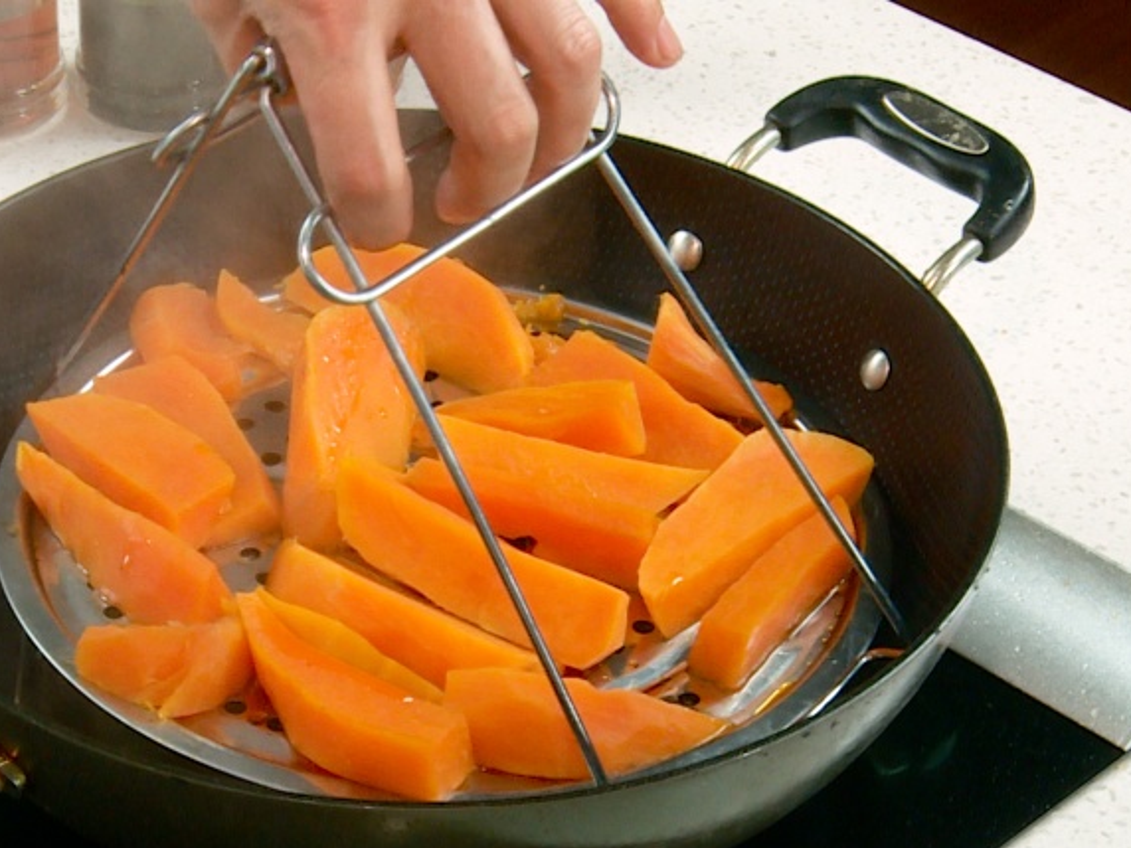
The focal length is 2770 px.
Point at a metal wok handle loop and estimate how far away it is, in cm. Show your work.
Position in the image: (918, 151)
Edges: (783, 99), (1033, 210)
Size in the image = sqrt((1033 - 783)^2 + (210 - 99)^2) = 274 px
Physical size ≈ 8.7 cm
Depth = focal length * physical size / size in the image = 2770 * 8.7 / 274 = 88.0 cm
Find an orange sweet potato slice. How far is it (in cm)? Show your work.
Position in the image: (471, 572)
Edges: (337, 495), (619, 645)
Size in the image = sqrt((619 - 337)^2 + (645 - 495)^2) = 319 px
Physical size ≈ 9.2 cm
Depth = focal length * physical size / size in the image = 2770 * 9.2 / 319 = 79.9 cm
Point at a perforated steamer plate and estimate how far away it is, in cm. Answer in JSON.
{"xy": [244, 566], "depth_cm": 83.2}
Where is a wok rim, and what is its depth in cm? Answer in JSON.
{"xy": [426, 807], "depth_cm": 66.6}
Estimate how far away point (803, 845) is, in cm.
79.0
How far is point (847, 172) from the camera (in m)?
1.079
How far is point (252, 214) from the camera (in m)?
0.951
